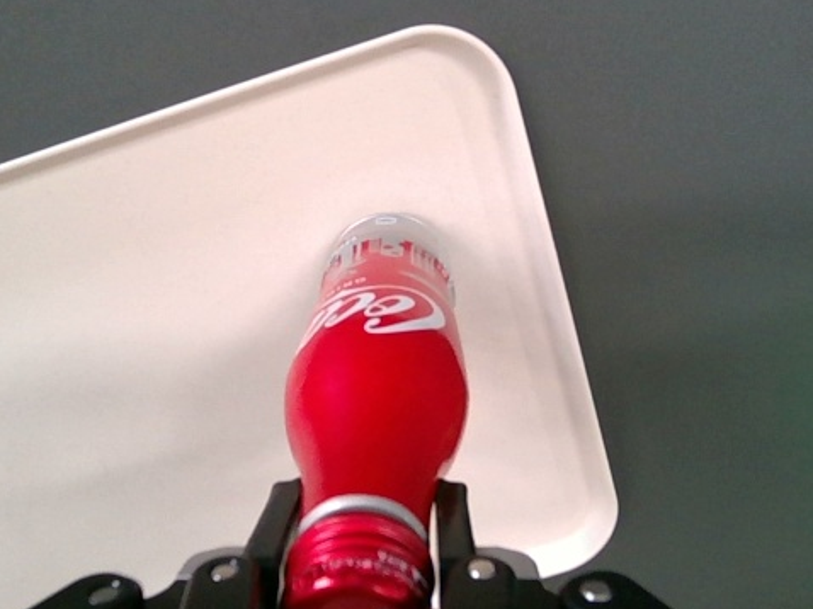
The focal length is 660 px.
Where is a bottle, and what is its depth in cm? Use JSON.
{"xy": [375, 378], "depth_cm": 14.4}
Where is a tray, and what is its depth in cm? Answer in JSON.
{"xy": [89, 310], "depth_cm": 28.8}
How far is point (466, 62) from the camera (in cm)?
26.4
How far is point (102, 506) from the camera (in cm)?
32.2
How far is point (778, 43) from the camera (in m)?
0.271
